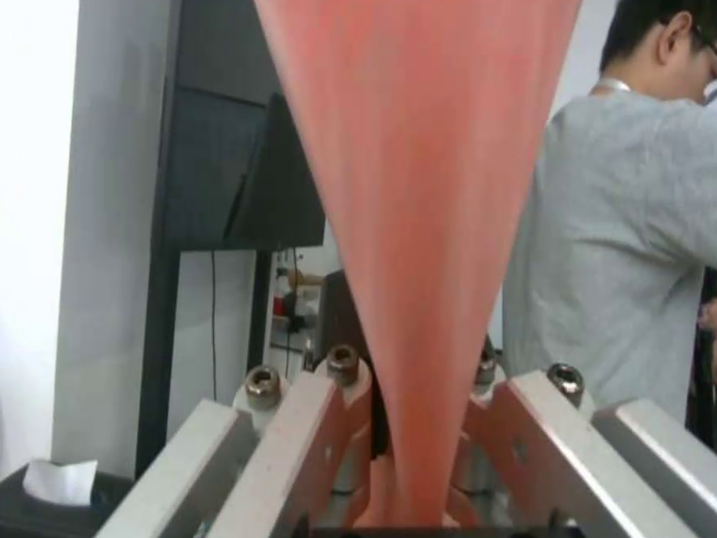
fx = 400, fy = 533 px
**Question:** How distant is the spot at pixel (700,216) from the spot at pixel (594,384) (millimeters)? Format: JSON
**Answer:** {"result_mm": 253}

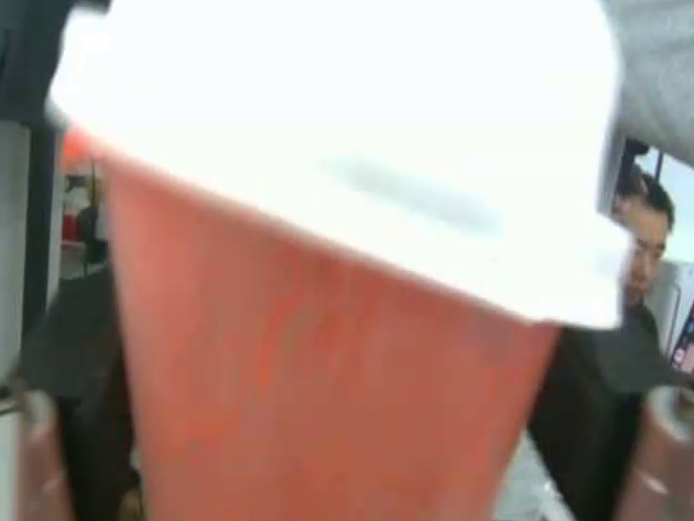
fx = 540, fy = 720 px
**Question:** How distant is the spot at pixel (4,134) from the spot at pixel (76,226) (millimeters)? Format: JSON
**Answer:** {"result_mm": 780}

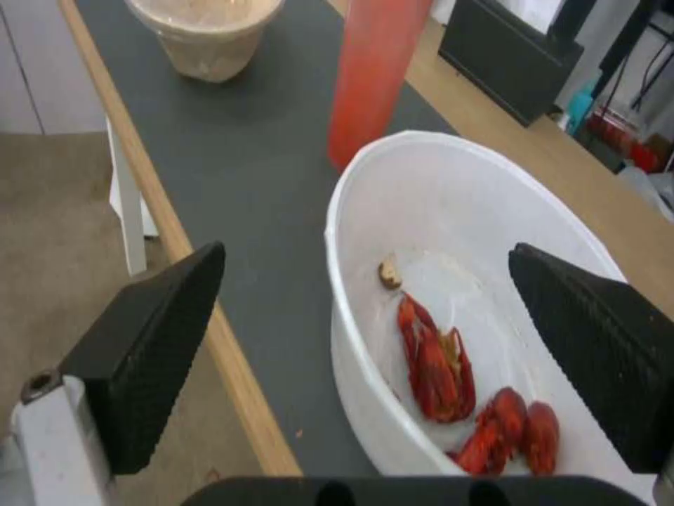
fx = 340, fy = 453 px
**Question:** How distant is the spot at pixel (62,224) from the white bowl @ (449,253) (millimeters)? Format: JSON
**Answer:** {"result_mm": 1400}

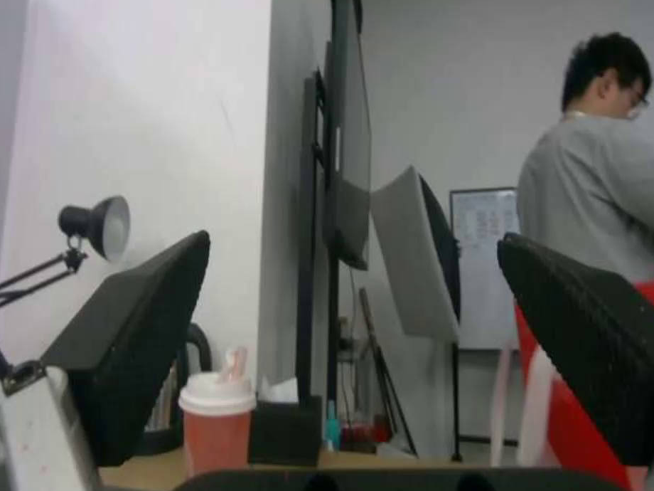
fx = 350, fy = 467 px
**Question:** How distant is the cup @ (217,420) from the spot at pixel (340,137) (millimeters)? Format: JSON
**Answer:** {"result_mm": 598}

